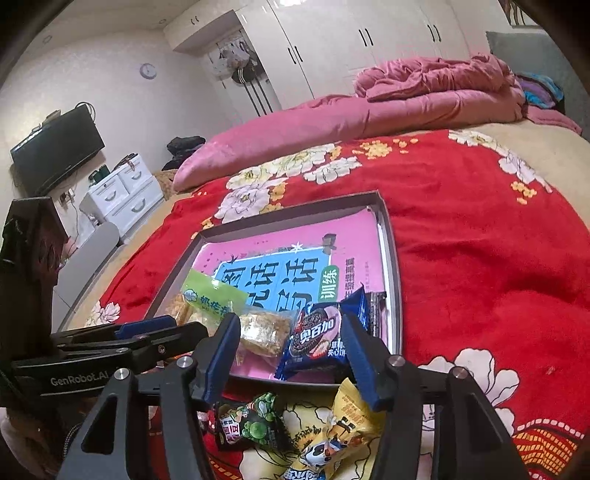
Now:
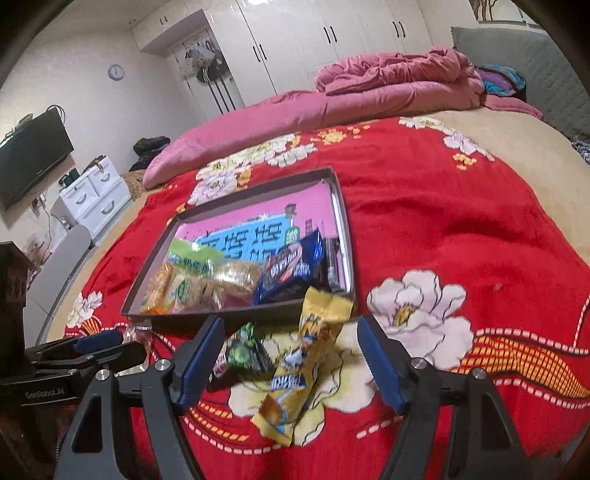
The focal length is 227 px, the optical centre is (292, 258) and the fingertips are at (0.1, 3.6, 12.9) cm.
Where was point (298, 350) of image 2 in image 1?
[322, 452]
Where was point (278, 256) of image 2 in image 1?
[311, 317]
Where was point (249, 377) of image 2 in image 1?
[264, 449]
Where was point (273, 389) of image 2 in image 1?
[288, 479]
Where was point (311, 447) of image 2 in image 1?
out of view
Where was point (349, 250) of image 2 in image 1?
[397, 306]
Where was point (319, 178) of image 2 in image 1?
[365, 204]
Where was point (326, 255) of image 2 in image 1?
[370, 319]
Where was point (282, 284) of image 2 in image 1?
[313, 361]
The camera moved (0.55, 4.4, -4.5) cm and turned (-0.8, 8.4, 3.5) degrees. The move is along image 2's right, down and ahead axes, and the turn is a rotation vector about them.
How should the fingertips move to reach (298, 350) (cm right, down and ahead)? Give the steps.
Same point in image 1: (322, 452)
Lens distortion: too large to triangulate
Depth ≈ 13.7 cm
Right of the camera ≈ 0.4 cm
Down from the camera ≈ 5.9 cm
Offset = (right, down, depth) - fingertips = (0.4, 5.9, 13.7) - (0.1, 3.6, 12.9) = (0.3, 2.3, 0.8) cm
Between the fingers? no
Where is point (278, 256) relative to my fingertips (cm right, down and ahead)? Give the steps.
Same point in image 1: (311, 317)
Lens distortion: small
Corrected for the turn = (311, 317) rotated by (0.8, -8.4, -3.5) degrees = (281, 313)
Parallax in y = 313 - 256 = 57 px
Pixels from centre = 313 - 258 = 55 px
Depth = (focal length · move down - pixels from centre · move ahead) / parallax = (227 · 4.4 - 55 · (-4.5)) / 57 = (998.8 - (-247.5)) / 57 = 1246.3 / 57 = 21.9 cm
Right of the camera = (x - centre x) · depth / focal length = (278 - 292) · 21.9 / 227 = -1.4 cm
Down from the camera = (y - centre y) · depth / focal length = (256 - 258) · 21.9 / 227 = -0.2 cm
Offset = (right, down, depth) - fingertips = (-1.4, -0.2, 21.9) - (0.1, 3.6, 12.9) = (-1.5, -3.8, 9.0) cm
Between the fingers? no
